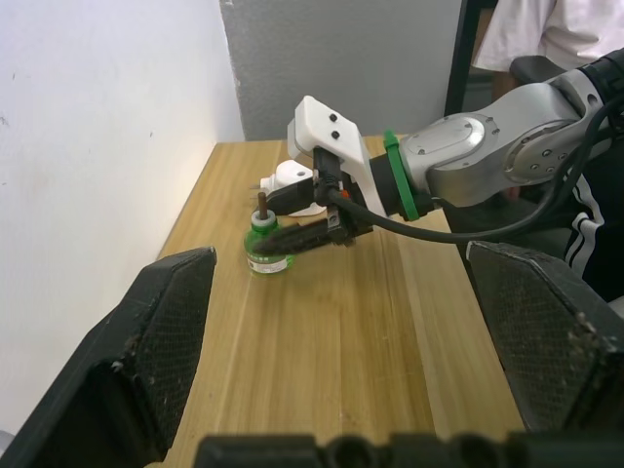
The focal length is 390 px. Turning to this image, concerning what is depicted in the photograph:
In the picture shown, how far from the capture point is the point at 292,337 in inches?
12.54

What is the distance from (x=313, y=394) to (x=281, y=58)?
63.5 cm

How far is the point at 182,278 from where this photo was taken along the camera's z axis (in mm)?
80

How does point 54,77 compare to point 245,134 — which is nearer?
point 54,77

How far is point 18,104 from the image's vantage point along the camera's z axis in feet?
0.832

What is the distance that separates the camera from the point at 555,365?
0.228ft

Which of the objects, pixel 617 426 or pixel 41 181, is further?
pixel 41 181

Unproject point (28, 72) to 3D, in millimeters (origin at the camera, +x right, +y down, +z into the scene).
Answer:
(-198, -112, 263)

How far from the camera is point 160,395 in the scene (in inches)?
2.67

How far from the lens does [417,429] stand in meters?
0.256

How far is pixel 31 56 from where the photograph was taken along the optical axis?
26.5cm

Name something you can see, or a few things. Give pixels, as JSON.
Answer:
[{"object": "mosquito repellent heater", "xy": [291, 171]}]

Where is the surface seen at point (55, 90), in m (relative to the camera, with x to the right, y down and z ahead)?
(-0.197, -0.109, 0.288)

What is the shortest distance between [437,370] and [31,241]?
30.8 centimetres

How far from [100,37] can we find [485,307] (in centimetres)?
39.6

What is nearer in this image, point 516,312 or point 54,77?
point 516,312

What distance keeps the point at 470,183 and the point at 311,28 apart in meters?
0.561

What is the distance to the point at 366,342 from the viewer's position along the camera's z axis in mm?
310
